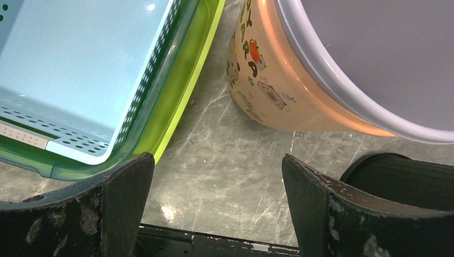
if the hand moves 0.1 m straight ahead, does it still fall short of the blue basket at pixel (81, 46)
Return a boolean. true
if the hand moves 0.08 m straight ahead, does it still fall short of the bucket at pixel (312, 45)
Return a boolean. false
Relative to the gripper, is the bucket at pixel (312, 45) on the left? Return a boolean. false
What's the sideways correction so the jaws line up with the blue basket at pixel (81, 46), in m? Round it. Tell me briefly. For the blue basket at pixel (81, 46): 0.20 m to the left.
